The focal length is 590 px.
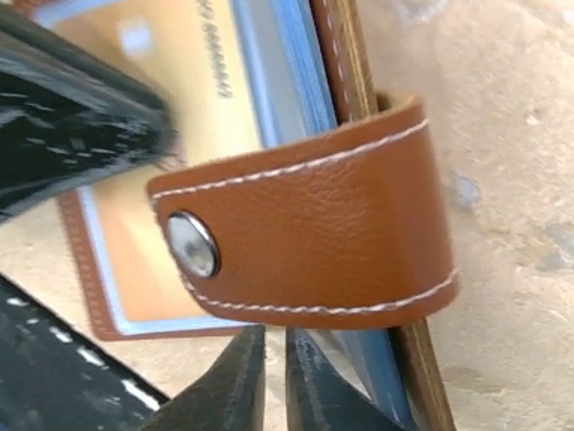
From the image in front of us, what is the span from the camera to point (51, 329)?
0.657 feet

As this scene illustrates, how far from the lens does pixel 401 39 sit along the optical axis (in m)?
0.136

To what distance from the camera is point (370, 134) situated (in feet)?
0.278

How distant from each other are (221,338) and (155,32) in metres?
0.088

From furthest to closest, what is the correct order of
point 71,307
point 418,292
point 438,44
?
1. point 71,307
2. point 438,44
3. point 418,292

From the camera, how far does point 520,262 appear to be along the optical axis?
13.8 centimetres

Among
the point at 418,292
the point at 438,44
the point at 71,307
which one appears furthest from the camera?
the point at 71,307

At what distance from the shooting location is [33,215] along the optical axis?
0.192 metres

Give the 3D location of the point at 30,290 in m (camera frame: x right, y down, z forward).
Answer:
(-0.089, 0.026, 0.202)

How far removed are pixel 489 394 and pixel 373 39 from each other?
0.092 m

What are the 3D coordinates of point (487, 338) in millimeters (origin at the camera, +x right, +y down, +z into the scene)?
(50, 31, 145)

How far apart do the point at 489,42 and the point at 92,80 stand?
86 mm

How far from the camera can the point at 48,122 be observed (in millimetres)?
127

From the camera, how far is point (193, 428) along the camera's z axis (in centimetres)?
8.0

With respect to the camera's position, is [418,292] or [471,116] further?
[471,116]

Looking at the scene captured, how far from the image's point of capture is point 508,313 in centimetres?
14.1

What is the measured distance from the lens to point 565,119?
127 millimetres

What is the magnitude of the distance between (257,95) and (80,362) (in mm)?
115

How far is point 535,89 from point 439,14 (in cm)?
2.6

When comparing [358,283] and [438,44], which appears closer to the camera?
[358,283]

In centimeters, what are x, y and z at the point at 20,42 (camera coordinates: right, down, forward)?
(-5.3, -3.4, 11.9)

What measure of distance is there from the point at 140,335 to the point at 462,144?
111mm

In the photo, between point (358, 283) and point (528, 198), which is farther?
point (528, 198)
